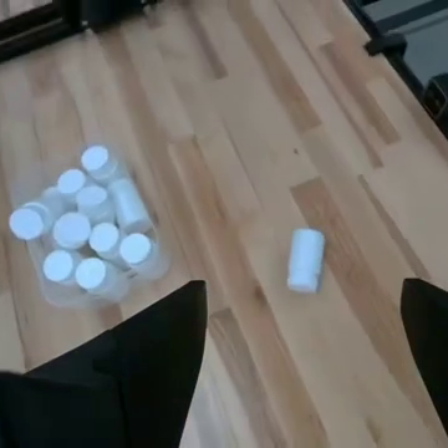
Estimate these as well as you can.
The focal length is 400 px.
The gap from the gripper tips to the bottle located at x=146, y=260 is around 38.6 cm.
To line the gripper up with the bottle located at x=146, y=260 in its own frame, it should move 15.5 cm to the left and 13.8 cm down.
